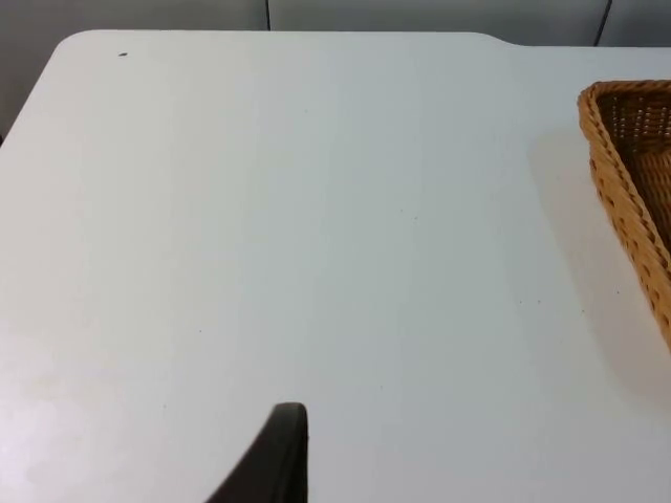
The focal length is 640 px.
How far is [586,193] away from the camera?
570 millimetres

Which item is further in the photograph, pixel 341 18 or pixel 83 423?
pixel 341 18

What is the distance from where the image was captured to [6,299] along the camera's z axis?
0.480 metres

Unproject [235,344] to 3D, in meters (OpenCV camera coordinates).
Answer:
(-0.074, 0.058, 0.458)

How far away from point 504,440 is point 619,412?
8.2 centimetres

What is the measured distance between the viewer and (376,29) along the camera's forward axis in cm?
79.2

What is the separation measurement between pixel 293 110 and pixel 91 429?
37.0cm

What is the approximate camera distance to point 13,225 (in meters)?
0.531

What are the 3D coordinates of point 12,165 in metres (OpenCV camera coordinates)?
(-0.296, -0.089, 0.586)

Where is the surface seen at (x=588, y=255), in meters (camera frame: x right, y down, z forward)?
(0.201, -0.006, 0.522)

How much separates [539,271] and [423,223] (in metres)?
0.102

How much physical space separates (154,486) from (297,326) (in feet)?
0.473

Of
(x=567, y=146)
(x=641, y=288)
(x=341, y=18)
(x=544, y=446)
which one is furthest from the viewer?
(x=341, y=18)

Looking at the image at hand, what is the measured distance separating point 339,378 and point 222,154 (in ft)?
0.868

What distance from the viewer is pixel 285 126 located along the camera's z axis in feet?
2.077

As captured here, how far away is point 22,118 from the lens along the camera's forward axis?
635 mm

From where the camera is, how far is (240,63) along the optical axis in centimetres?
70.6

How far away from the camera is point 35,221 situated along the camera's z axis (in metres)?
0.536

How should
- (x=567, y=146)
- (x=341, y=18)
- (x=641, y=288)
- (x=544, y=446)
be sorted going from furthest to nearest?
(x=341, y=18)
(x=567, y=146)
(x=641, y=288)
(x=544, y=446)

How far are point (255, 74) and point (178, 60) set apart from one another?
9.0cm

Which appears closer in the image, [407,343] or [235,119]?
[407,343]

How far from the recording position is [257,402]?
428 mm

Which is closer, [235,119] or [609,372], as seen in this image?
[609,372]
